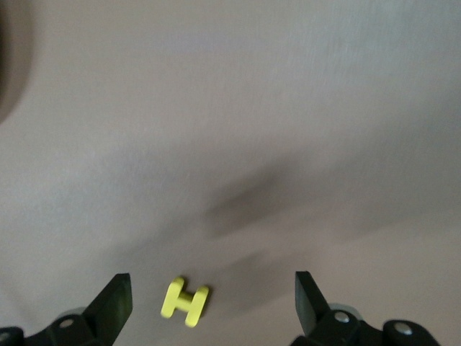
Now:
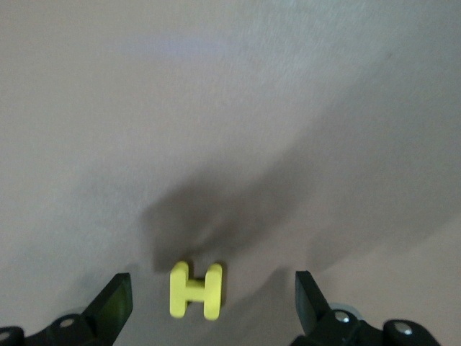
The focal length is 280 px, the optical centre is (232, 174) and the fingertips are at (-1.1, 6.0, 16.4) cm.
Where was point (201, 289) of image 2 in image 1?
[189, 302]
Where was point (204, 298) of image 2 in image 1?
[190, 309]
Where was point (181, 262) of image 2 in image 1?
[178, 278]
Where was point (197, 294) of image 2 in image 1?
[185, 305]
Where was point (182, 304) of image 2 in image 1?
[172, 309]
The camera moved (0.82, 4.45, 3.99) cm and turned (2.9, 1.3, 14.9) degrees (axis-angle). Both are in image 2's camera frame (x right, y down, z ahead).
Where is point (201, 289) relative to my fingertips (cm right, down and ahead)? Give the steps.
Same point in image 1: (189, 302)
Lens distortion: small
Without the rotation = (189, 302) rotated by (-2.9, -1.3, -14.9) degrees = (219, 328)
Parallax in y = 328 - 289 = 39 px
Pixels from centre = 328 - 174 = 154 px
Depth = (focal length * move down - pixels from centre * move ahead) / parallax = (280 * 4.45 - 154 * 3.99) / 39 = (1246 - 614.46) / 39 = 631.54 / 39 = 16.2 cm
Right of the camera = (x - centre x) * depth / focal length = (201 - 232) * 16.2 / 280 = -1.8 cm
Down from the camera = (y - centre y) * depth / focal length = (289 - 174) * 16.2 / 280 = 6.7 cm
Offset = (right, down, depth) - fingertips = (-1.8, 6.7, 16.2) - (-1.1, 6.0, 16.4) = (-0.7, 0.7, -0.2) cm
Between the fingers? yes
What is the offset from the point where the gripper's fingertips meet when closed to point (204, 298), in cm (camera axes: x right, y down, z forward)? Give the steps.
Same point in image 1: (190, 309)
Lens distortion: small
Without the rotation = (190, 309) rotated by (-2.9, -1.3, -14.9) degrees = (221, 334)
Parallax in y = 334 - 298 = 36 px
Pixels from centre = 334 - 174 = 160 px
Depth = (focal length * move down - pixels from centre * move ahead) / parallax = (280 * 4.45 - 160 * 3.99) / 36 = (1246 - 638.4) / 36 = 607.6 / 36 = 16.9 cm
Right of the camera = (x - centre x) * depth / focal length = (204 - 232) * 16.9 / 280 = -1.7 cm
Down from the camera = (y - centre y) * depth / focal length = (298 - 174) * 16.9 / 280 = 7.5 cm
Offset = (right, down, depth) - fingertips = (-1.7, 7.5, 16.9) - (-1.1, 6.0, 16.4) = (-0.6, 1.5, 0.5) cm
Between the fingers? maybe
